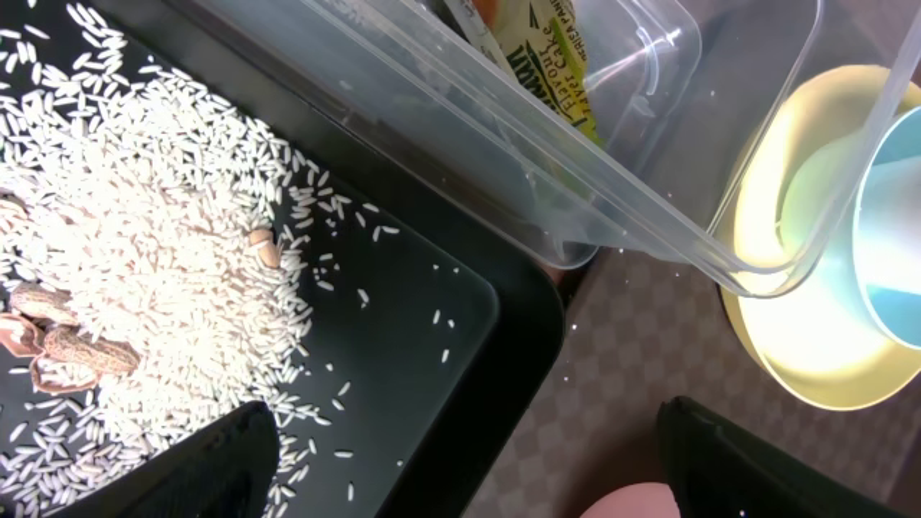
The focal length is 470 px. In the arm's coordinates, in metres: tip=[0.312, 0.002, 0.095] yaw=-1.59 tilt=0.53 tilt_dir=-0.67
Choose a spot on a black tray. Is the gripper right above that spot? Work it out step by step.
Black tray: pixel (429, 416)
Going straight down, the gripper lands at: (377, 329)
Gap right in the image ≈ 0.023 m
Gap up in the image ≈ -0.039 m
Image right, in the arm's axes = (cos(yaw), sin(yaw)) = (cos(-1.59), sin(-1.59)) = (-0.019, -1.000)
Image up, in the arm's axes = (-sin(yaw), cos(yaw)) = (1.000, -0.019)
Move = gap right * image right + gap up * image up = 0.023 * (-0.019, -1.000) + (-0.039) * (1.000, -0.019) = (-0.039, -0.022) m
New position = tip + move = (0.312, 0.002) + (-0.039, -0.022) = (0.273, -0.020) m
Length of the move = sqrt((-0.039)^2 + (-0.022)^2) = 0.045 m
Lined up (within 0.02 m)? 0.045 >= 0.02, so no
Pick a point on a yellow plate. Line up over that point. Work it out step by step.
Yellow plate: pixel (842, 371)
Going straight down, the gripper lands at: (377, 329)
Gap right in the image ≈ 0.265 m
Gap up in the image ≈ -0.036 m
Image right, in the arm's axes = (cos(yaw), sin(yaw)) = (cos(-1.59), sin(-1.59)) = (-0.019, -1.000)
Image up, in the arm's axes = (-sin(yaw), cos(yaw)) = (1.000, -0.019)
Move = gap right * image right + gap up * image up = 0.265 * (-0.019, -1.000) + (-0.036) * (1.000, -0.019) = (-0.041, -0.264) m
New position = tip + move = (0.312, 0.002) + (-0.041, -0.264) = (0.271, -0.262) m
Length of the move = sqrt((-0.041)^2 + (-0.264)^2) = 0.267 m
Lined up before the move (within 0.02 m)? 0.267 >= 0.02, so no
